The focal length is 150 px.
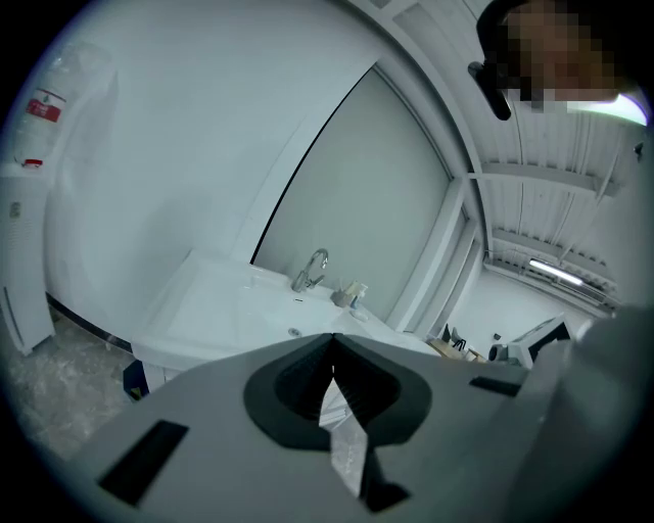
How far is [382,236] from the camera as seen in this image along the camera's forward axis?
1.232 metres

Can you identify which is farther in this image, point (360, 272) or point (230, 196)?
point (360, 272)

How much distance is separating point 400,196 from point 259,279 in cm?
124.3

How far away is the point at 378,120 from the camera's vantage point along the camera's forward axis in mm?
897

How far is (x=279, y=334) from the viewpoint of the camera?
0.604m

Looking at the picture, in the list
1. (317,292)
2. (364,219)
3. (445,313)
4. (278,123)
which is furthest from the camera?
(445,313)

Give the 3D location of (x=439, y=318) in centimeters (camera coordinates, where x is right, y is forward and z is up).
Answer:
(218.3, 257.2, -116.5)

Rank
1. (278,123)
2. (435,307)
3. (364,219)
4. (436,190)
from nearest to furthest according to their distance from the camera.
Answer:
(278,123) < (364,219) < (436,190) < (435,307)

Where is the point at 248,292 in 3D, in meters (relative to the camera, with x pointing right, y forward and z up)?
(-0.335, 0.588, -0.137)

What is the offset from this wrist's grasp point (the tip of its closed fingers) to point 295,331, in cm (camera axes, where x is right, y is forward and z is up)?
(-16.6, 56.0, -28.2)

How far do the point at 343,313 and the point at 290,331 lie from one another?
1.107ft

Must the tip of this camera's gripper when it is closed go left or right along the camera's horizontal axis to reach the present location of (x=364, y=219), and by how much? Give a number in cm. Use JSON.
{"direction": "right", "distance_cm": 24.4}

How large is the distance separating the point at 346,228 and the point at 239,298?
2.568ft

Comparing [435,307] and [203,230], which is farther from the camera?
[435,307]

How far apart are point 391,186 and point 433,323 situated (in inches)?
85.99

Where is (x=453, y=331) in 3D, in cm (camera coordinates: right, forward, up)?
(263.0, 259.4, -153.7)

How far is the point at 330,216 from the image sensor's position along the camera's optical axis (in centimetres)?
96.0

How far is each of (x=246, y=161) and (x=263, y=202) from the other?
191 millimetres

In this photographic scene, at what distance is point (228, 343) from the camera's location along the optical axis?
0.900ft

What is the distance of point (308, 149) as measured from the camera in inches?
30.01

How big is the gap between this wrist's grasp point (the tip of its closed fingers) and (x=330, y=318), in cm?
78.6

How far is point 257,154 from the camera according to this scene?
547 mm

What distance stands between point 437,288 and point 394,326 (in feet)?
3.893

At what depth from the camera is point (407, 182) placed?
119.9 centimetres

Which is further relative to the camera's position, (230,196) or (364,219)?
(364,219)

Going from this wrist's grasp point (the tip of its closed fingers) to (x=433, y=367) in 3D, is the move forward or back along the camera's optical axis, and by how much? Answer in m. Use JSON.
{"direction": "back", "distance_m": 0.058}

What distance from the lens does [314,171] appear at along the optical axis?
32.56 inches
